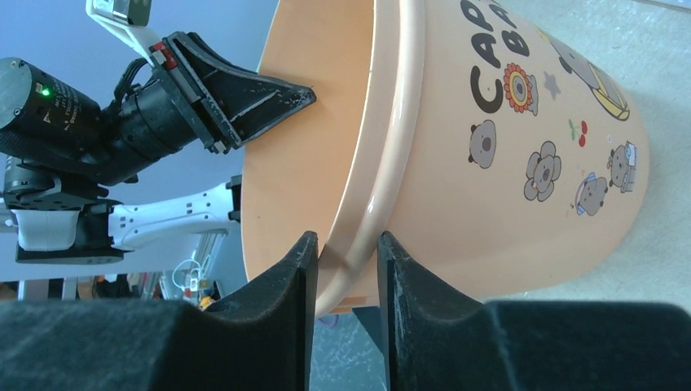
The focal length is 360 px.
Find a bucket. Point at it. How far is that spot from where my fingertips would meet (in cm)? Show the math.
Where the fingertips would meet: pixel (348, 237), depth ≈ 15.0 cm
Bucket: pixel (466, 142), depth ≈ 14.5 cm
Forward = object depth - fingertip depth = 14.5 - 15.0 = -0.5 cm
Right of the fingertips ≈ 4.9 cm
Down from the fingertips ≈ -3.9 cm
Distance = sqrt(forward^2 + right^2 + down^2) = sqrt((-0.5)^2 + 4.9^2 + (-3.9)^2) = 6.3 cm
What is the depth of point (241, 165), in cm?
83.8
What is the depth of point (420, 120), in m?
0.129
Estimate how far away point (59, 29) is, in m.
0.527
